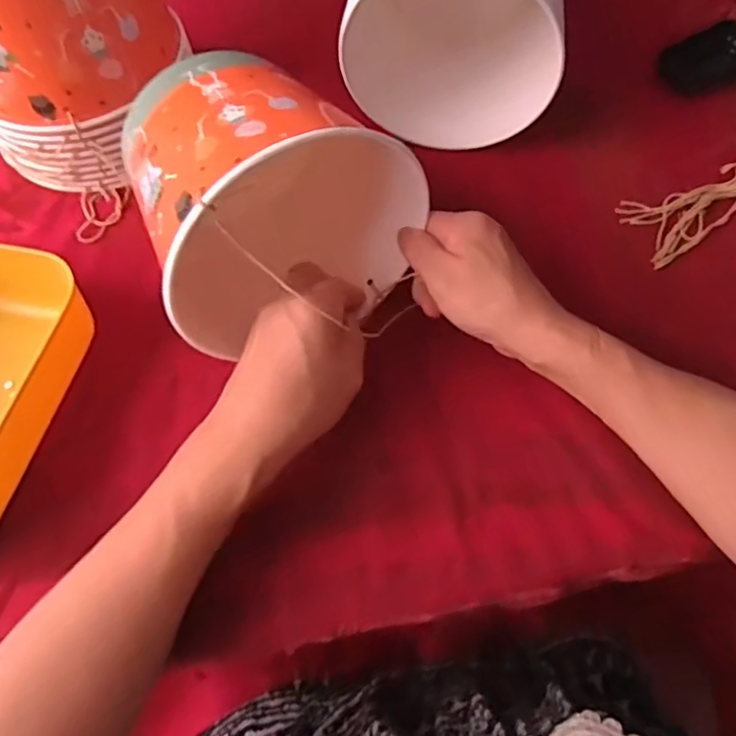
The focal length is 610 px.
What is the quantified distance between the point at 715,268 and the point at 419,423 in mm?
257

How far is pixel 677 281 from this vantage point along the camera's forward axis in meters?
0.423

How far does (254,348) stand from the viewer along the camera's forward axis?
0.342 metres

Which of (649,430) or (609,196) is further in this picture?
(609,196)

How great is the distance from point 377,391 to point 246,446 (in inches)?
3.96

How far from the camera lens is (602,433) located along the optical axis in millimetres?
364

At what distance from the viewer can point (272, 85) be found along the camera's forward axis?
1.118 ft

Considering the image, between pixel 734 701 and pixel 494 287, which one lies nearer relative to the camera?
pixel 494 287

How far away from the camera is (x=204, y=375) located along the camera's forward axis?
426mm

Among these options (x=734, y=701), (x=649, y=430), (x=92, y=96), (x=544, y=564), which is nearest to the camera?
(x=649, y=430)

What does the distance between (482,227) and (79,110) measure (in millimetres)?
291

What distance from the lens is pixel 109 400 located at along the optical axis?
1.374ft

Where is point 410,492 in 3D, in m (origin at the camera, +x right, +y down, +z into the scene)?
(0.027, 0.069, 0.373)

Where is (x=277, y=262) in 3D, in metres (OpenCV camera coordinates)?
(-0.057, -0.073, 0.400)

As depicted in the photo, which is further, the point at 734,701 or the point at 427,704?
the point at 734,701

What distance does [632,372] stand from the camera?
0.329 metres

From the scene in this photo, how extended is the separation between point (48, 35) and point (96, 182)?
12.0 cm

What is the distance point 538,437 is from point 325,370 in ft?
0.455

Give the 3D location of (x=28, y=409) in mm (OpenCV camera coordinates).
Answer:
(-191, 18, 378)

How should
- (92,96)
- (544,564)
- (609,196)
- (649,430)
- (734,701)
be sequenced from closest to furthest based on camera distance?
(649,430) → (544,564) → (92,96) → (609,196) → (734,701)

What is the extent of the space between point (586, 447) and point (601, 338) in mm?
70

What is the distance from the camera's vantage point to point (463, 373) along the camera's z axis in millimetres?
384

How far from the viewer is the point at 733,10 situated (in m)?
0.540
